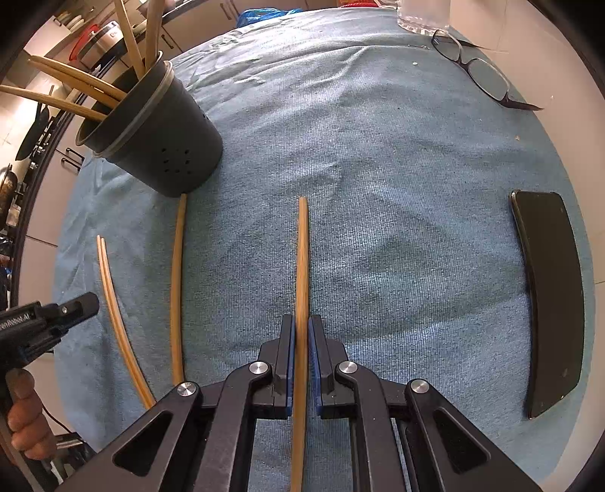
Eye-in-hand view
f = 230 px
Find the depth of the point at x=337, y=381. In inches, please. 2.9 inches
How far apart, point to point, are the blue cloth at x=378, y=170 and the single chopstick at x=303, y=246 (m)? 0.070 metres
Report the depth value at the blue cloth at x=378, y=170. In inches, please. 5.4 inches
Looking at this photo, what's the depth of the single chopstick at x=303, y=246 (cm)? 13.4 centimetres
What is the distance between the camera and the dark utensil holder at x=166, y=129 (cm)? 11.0 centimetres
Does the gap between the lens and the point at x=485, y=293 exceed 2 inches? Yes
